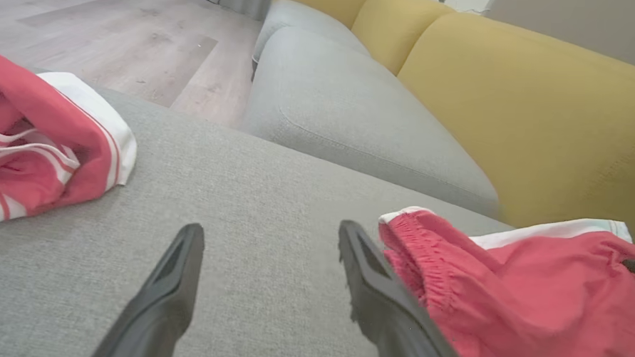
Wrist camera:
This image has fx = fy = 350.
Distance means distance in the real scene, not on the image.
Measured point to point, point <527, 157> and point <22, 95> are 93.6 cm apart.
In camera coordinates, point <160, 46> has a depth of 173.4 cm.
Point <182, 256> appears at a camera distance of 8.5 cm.
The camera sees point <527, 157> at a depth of 85.9 cm.
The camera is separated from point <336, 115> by 73.1 cm.
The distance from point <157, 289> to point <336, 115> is 67.9 cm.
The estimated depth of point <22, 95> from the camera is 18.7 cm.
